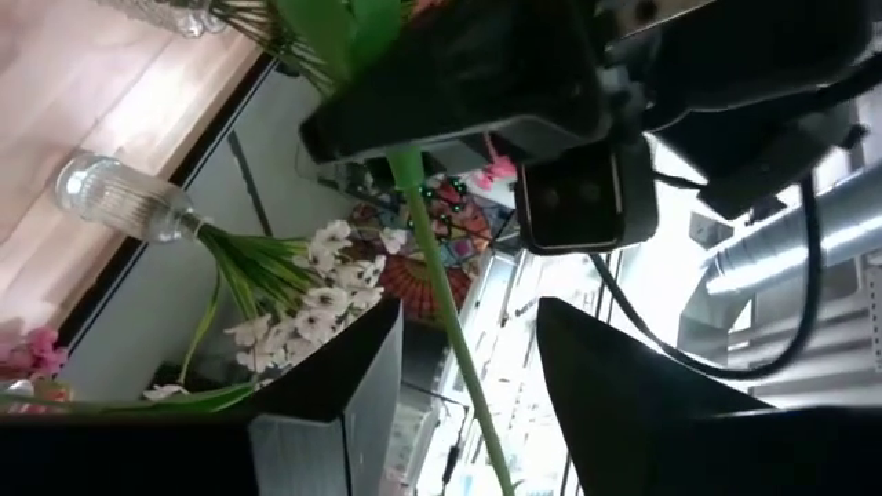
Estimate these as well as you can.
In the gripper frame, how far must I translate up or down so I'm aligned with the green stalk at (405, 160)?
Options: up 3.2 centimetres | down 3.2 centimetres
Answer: up 3.2 centimetres
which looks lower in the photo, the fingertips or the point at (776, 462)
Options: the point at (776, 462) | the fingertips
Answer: the point at (776, 462)
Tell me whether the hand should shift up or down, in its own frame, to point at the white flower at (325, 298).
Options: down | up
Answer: down
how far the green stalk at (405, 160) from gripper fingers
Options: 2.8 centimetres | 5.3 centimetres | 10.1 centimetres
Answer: 5.3 centimetres
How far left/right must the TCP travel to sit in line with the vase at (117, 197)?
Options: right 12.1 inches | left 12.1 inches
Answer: left 12.1 inches
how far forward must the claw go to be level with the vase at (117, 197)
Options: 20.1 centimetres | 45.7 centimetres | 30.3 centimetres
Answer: 30.3 centimetres
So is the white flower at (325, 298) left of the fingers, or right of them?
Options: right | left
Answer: left
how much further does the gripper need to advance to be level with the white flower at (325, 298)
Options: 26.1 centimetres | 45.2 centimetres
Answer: 26.1 centimetres
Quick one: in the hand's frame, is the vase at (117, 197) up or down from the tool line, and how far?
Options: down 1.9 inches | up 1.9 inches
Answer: down 1.9 inches
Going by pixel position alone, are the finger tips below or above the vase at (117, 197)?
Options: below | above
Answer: below
